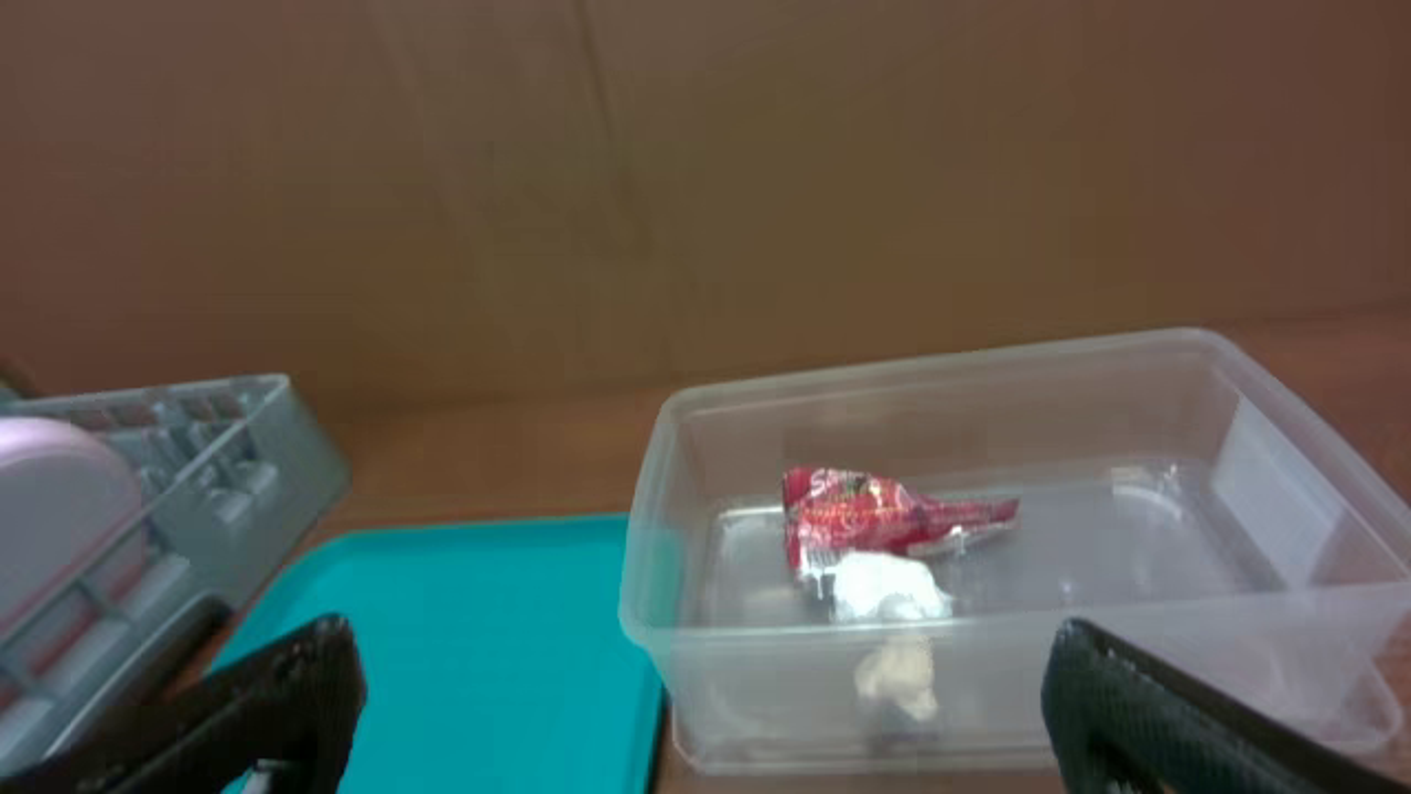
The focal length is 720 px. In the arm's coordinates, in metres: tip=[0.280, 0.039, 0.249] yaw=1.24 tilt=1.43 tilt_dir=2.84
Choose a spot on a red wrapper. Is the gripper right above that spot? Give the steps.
Red wrapper: pixel (849, 508)
Going straight down, the gripper lands: below the image
Offset right in the image ~ 0.045 m
Offset up in the image ~ 0.258 m
Image right, in the arm's axes = (cos(yaw), sin(yaw)) = (cos(1.24), sin(1.24)) = (0.325, 0.946)
Image up, in the arm's axes = (-sin(yaw), cos(yaw)) = (-0.946, 0.325)
Move = offset right * image right + offset up * image up = 0.045 * (0.325, 0.946) + 0.258 * (-0.946, 0.325) = (-0.229, 0.126) m
Target = tip + move = (0.280, 0.039) + (-0.229, 0.126) = (0.051, 0.165) m
Distance to move = sqrt((-0.229)**2 + 0.126**2) = 0.261 m
Lined up (within 0.02 m)? 0.261 >= 0.02, so no
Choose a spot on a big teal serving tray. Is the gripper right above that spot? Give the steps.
Big teal serving tray: pixel (512, 682)
Going straight down, the gripper lands: below the image
Offset right in the image ~ -0.165 m
Offset up in the image ~ 0.196 m
Image right, in the arm's axes = (cos(yaw), sin(yaw)) = (cos(1.24), sin(1.24)) = (0.325, 0.946)
Image up, in the arm's axes = (-sin(yaw), cos(yaw)) = (-0.946, 0.325)
Move = offset right * image right + offset up * image up = -0.165 * (0.325, 0.946) + 0.196 * (-0.946, 0.325) = (-0.239, -0.092) m
Target = tip + move = (0.280, 0.039) + (-0.239, -0.092) = (0.041, -0.053) m
Distance to move = sqrt((-0.239)**2 + (-0.092)**2) = 0.256 m
Lined up (within 0.02 m)? 0.256 >= 0.02, so no
